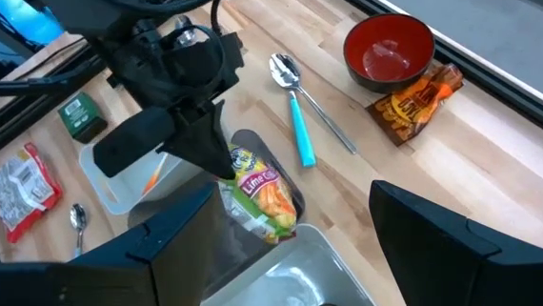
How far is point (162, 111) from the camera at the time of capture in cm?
23.2

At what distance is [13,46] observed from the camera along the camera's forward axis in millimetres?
1382

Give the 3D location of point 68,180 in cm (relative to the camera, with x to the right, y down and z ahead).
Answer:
(-35.2, 4.8, 53.2)

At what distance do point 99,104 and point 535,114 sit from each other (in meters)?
0.69

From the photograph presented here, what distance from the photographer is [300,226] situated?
339 mm

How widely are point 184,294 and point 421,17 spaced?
1.74m

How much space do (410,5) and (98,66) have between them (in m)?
1.50

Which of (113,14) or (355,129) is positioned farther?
(355,129)

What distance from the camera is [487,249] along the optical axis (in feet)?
0.20

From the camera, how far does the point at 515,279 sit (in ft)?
0.17

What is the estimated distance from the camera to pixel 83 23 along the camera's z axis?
19.3 cm

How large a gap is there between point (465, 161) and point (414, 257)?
370 mm

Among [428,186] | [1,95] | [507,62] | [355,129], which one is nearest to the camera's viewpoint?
[428,186]

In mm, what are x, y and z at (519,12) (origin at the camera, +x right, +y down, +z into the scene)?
(1124, -633, 1370)

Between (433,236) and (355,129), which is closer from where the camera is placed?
(433,236)

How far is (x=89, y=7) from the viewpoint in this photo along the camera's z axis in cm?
19.0

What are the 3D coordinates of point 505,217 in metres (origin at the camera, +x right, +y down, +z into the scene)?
(0.269, 0.075, 0.355)

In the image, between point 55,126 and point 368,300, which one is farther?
point 55,126

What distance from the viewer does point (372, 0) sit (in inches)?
19.79

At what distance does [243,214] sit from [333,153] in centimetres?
18.1

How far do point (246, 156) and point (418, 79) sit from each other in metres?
0.25

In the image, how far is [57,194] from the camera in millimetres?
512

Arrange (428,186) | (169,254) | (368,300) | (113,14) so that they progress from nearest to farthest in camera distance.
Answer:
(169,254)
(113,14)
(368,300)
(428,186)
